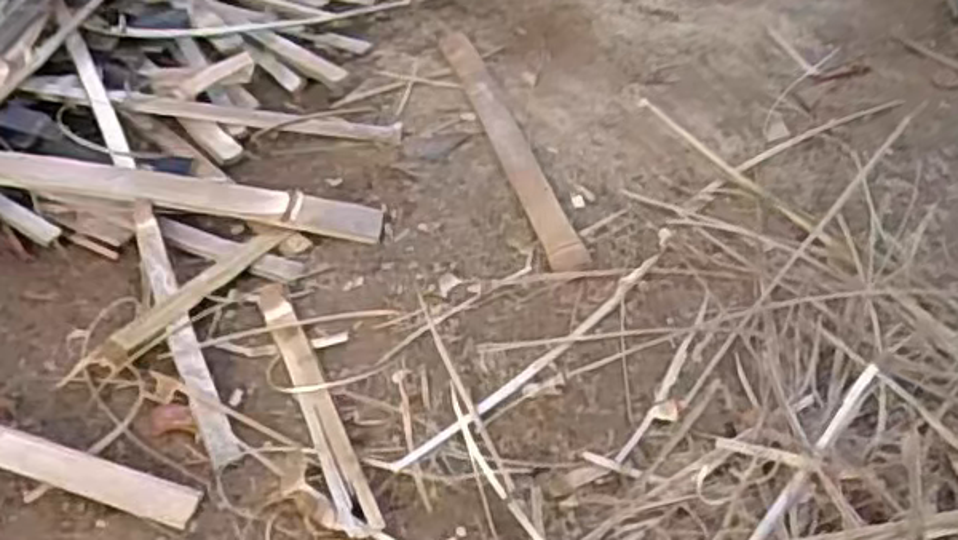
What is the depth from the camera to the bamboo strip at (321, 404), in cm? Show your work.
Edges: (266, 285), (367, 530)
Real size parallel to the image plane: about 26.2 cm
Apparent size = sqrt((367 - 266)^2 + (530 - 285)^2) = 265 px
Focal length: about 970 px
Depth = focal length * real size / apparent size = 970 * 26.2 / 265 = 95.9 cm
